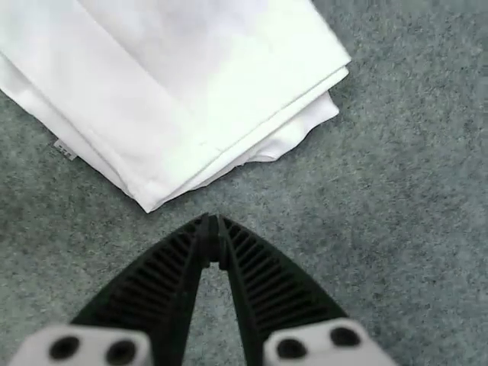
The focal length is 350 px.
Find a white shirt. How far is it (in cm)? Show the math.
Pixel: (174, 91)
Opposite edges: (20, 106), (335, 106)
Apparent span = 335 - 20 = 315 px
Real span: about 17.6 cm
Distance from the camera = focal length * real span / apparent span = 350 * 17.6 / 315 = 19.6 cm
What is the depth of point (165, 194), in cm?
20.6
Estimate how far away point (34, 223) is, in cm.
22.1
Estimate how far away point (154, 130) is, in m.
0.201
